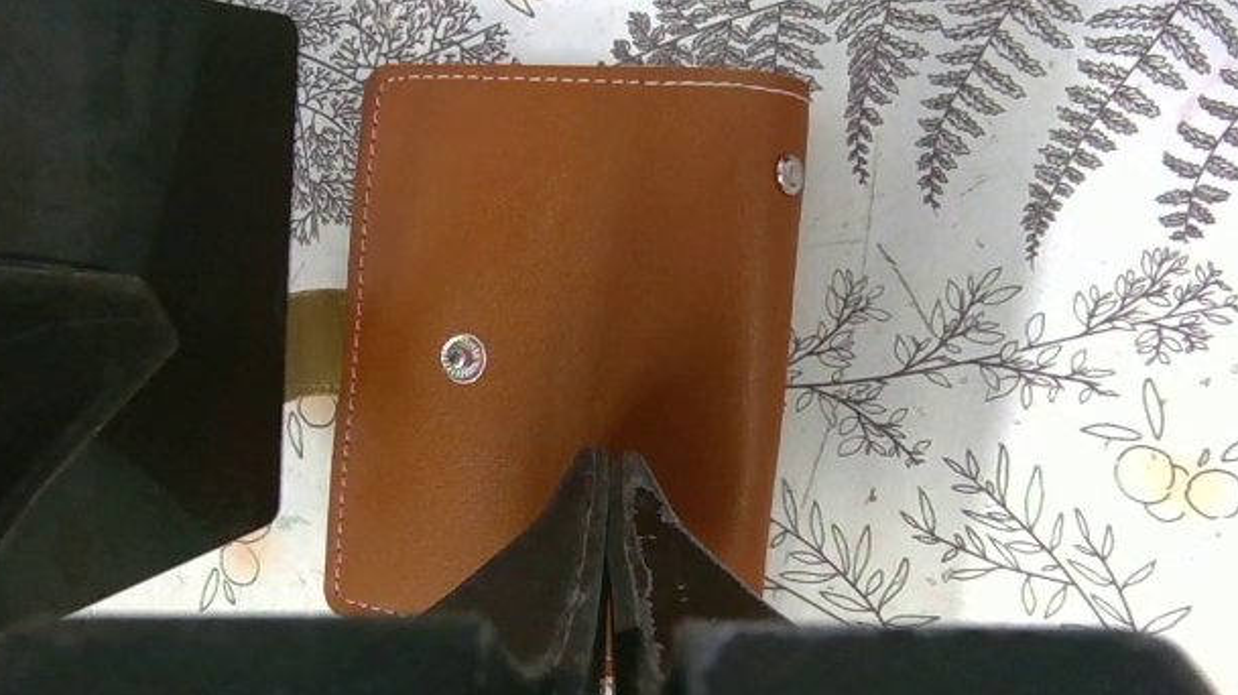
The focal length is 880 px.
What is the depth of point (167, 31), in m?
0.12
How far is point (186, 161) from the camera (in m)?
0.12
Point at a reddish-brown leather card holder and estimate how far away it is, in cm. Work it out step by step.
Location: (574, 224)
Endpoints: (347, 328), (785, 361)
Span in the image = √((785 - 347)² + (361 - 328)²) = 439 px
Physical span ≈ 7.9 cm
Distance from the camera = focal length · physical span / span in the image = 880 · 7.9 / 439 = 15.8 cm
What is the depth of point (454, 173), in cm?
15.7
